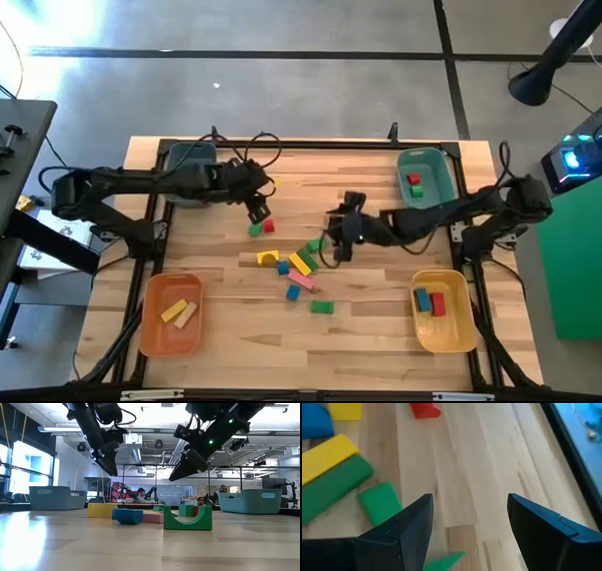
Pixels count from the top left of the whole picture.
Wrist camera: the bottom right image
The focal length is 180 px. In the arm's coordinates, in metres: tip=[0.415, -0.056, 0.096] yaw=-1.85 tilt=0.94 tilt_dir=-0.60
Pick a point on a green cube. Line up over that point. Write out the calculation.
Green cube: pixel (381, 503)
Where the gripper would land: (426, 531)
Offset right in the image ≈ -0.049 m
Offset up in the image ≈ 0.018 m
Image right, in the arm's axes = (cos(yaw), sin(yaw)) = (cos(-1.85), sin(-1.85)) = (-0.276, -0.961)
Image up, in the arm's axes = (-sin(yaw), cos(yaw)) = (0.961, -0.276)
Move = offset right × image right + offset up × image up = -0.049 × (-0.276, -0.961) + 0.018 × (0.961, -0.276) = (0.031, 0.042) m
Target = tip + move = (0.415, -0.056) + (0.031, 0.042) = (0.446, -0.014) m
Length of the move = √(0.031² + 0.042²) = 0.052 m
Lined up to begin with (within 0.02 m)? 0.052 ≥ 0.02, so no
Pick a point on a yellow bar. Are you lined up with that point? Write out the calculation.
Yellow bar: pixel (312, 466)
Where the gripper would land: (426, 531)
Offset right in the image ≈ -0.112 m
Offset up in the image ≈ 0.045 m
Image right, in the arm's axes = (cos(yaw), sin(yaw)) = (cos(-1.85), sin(-1.85)) = (-0.276, -0.961)
Image up, in the arm's axes = (-sin(yaw), cos(yaw)) = (0.961, -0.276)
Move = offset right × image right + offset up × image up = -0.112 × (-0.276, -0.961) + 0.045 × (0.961, -0.276) = (0.074, 0.095) m
Target = tip + move = (0.415, -0.056) + (0.074, 0.095) = (0.489, 0.039) m
Length of the move = √(0.074² + 0.095²) = 0.120 m
Lined up (within 0.02 m)? 0.120 ≥ 0.02, so no
